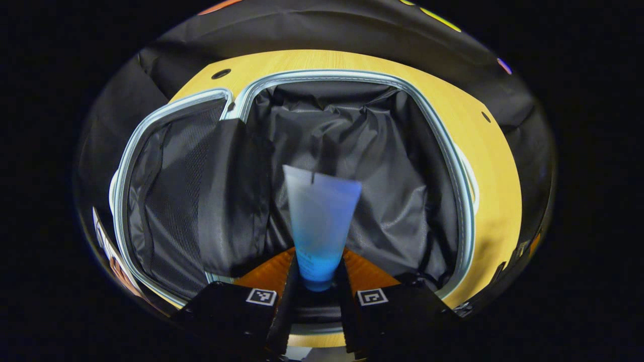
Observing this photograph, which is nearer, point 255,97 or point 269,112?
point 255,97

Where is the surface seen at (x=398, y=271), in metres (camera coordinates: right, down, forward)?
(0.085, 0.111, 0.135)

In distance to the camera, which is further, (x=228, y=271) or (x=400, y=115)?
(x=400, y=115)

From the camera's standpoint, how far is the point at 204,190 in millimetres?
99

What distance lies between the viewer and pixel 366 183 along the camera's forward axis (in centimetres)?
16.7

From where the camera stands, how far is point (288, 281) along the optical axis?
8.3cm

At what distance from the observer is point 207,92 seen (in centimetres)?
12.9

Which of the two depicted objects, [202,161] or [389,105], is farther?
[389,105]

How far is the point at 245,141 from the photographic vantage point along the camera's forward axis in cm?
13.0

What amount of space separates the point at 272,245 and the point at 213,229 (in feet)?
0.215

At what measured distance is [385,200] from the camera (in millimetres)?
160

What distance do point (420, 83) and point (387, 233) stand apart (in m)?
0.393

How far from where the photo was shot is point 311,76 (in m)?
0.146

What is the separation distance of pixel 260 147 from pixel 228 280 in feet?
0.467

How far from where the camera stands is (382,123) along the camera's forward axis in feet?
0.632

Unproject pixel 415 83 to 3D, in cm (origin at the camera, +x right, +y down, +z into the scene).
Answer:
(22.3, -26.7, 25.4)

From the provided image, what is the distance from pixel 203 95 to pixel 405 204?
0.940 feet
